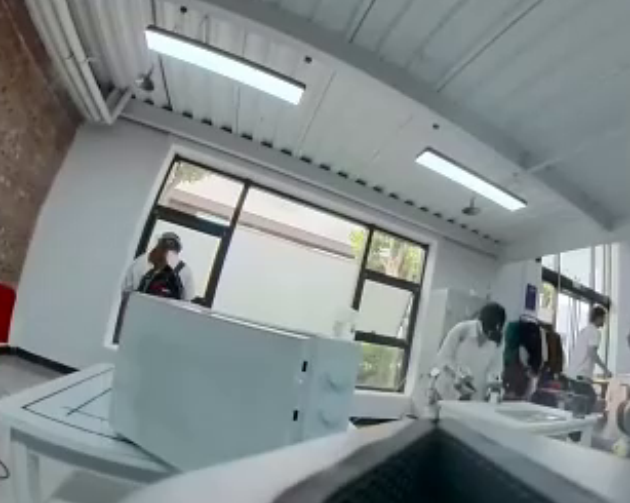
Camera-to-microwave at (228,391) range? No need to be exact.
=> 0.4 m
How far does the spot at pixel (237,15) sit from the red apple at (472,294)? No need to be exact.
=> Not in frame
